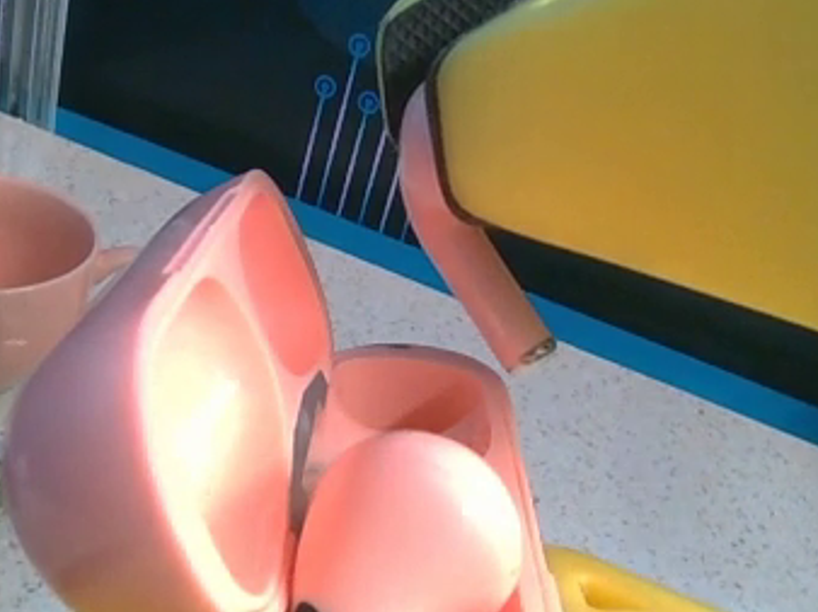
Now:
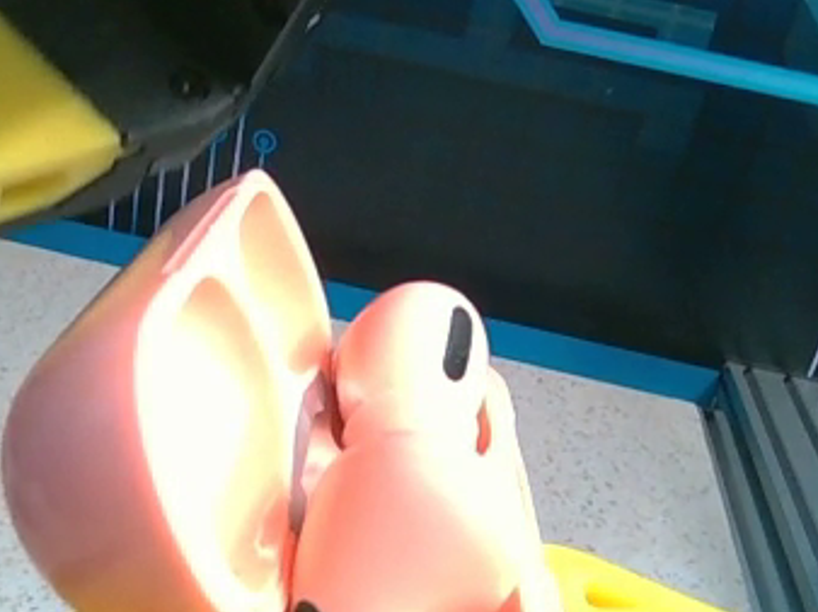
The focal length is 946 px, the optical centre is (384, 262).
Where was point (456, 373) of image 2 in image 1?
moved
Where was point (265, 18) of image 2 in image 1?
moved
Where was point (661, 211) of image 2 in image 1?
out of view
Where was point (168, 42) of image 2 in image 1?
moved
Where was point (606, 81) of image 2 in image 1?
hidden
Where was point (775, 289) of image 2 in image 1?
out of view
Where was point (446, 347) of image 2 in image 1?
moved
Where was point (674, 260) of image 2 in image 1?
out of view
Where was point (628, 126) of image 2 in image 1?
out of view
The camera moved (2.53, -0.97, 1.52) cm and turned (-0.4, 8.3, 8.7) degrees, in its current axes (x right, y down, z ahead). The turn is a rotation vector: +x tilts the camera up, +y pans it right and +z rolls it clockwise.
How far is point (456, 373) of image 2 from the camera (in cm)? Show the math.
In image 1: it moved, so can't triangulate
Depth ~ 7.5 cm
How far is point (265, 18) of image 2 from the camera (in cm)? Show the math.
In image 1: it moved, so can't triangulate
Depth ~ 12.6 cm
